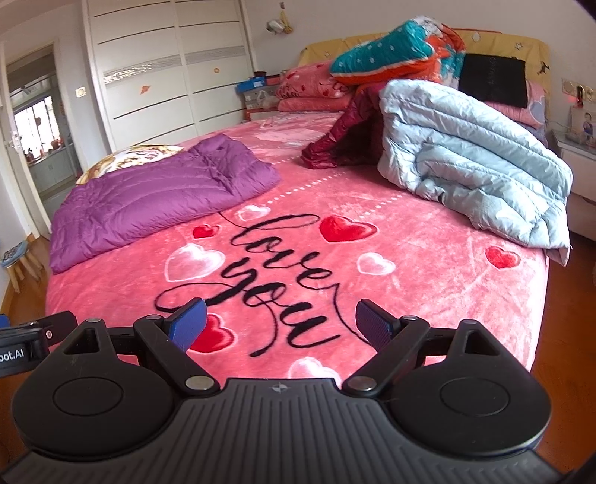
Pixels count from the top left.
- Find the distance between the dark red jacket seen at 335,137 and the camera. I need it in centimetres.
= 56.5
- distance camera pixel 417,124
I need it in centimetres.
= 42.7
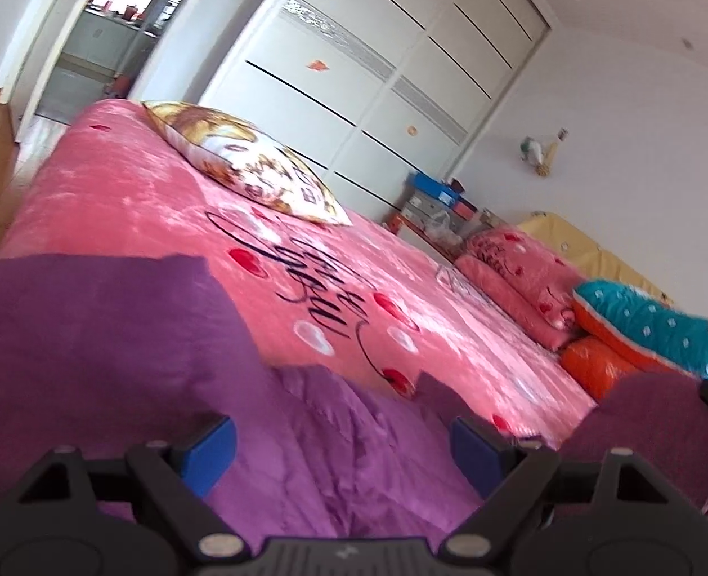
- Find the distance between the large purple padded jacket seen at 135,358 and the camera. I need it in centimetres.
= 14.9
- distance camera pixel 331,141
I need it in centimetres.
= 210.8
